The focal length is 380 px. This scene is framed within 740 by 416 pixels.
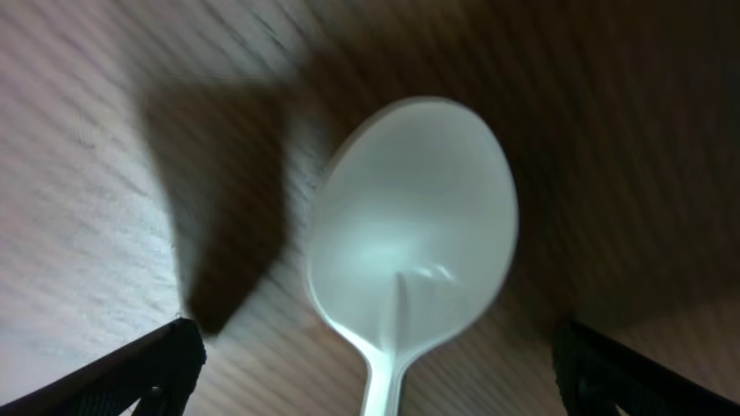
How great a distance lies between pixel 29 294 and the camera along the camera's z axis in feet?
0.301

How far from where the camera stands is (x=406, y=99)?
6.5 centimetres

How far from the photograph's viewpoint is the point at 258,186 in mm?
75

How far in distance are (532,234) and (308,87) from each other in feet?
0.180

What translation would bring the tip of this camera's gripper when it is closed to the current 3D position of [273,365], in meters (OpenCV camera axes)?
(-0.027, 0.011, 0.011)

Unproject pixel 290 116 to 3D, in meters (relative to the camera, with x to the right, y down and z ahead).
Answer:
(-0.015, -0.017, 0.067)

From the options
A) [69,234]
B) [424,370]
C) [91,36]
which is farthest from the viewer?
[424,370]

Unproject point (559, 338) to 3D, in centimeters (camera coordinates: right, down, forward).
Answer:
(4.7, 3.3, 9.4)

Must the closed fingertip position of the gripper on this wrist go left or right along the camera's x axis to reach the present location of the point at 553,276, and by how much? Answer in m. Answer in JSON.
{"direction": "right", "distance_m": 0.043}

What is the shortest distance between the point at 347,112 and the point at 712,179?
7.3 cm

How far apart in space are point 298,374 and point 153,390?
0.127 feet

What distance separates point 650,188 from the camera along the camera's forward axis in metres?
0.074

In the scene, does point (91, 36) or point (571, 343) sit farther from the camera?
point (571, 343)

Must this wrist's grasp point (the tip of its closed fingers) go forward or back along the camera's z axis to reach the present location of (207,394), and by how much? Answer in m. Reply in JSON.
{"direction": "forward", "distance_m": 0.019}

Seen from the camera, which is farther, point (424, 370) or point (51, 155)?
point (424, 370)

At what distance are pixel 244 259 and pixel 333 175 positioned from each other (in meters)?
0.033

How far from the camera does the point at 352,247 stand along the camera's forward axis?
0.076 metres

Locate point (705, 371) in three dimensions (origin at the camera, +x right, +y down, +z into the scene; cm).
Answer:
(9.4, 4.6, 10.5)

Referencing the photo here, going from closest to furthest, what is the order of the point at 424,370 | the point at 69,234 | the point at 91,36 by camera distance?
the point at 91,36 < the point at 69,234 < the point at 424,370

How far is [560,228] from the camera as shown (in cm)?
7.9

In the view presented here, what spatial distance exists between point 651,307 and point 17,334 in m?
0.165

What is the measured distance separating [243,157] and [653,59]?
7.3 cm

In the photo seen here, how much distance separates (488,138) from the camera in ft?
0.215

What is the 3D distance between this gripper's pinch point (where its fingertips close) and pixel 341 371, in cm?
1.9

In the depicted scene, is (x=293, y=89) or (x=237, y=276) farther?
(x=237, y=276)

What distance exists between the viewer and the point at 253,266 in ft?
0.283

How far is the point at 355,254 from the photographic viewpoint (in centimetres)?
7.7
